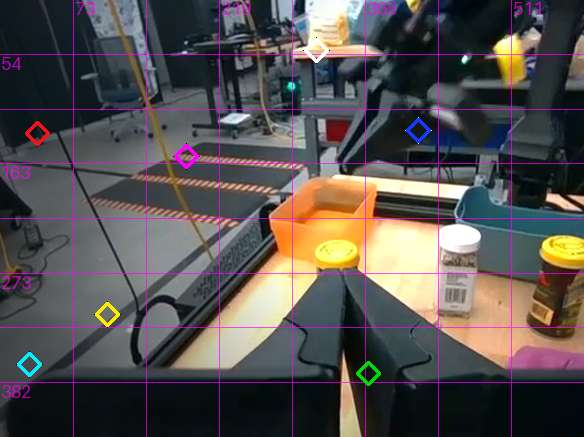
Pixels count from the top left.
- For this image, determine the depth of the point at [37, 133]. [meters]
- Approx. 4.77 metres
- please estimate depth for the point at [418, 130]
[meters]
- Approx. 0.35 metres
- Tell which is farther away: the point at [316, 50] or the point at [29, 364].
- The point at [316, 50]
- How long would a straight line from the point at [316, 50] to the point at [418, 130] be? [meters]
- Approx. 2.07 metres
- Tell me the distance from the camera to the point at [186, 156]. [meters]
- Approx. 4.03 metres
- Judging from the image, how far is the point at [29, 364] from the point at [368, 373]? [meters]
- Approx. 2.02 metres
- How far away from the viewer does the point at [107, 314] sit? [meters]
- Approx. 1.91 metres
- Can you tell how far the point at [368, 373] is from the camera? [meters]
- Approx. 0.08 metres
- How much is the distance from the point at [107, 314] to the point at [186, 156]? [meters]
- Approx. 2.39 metres
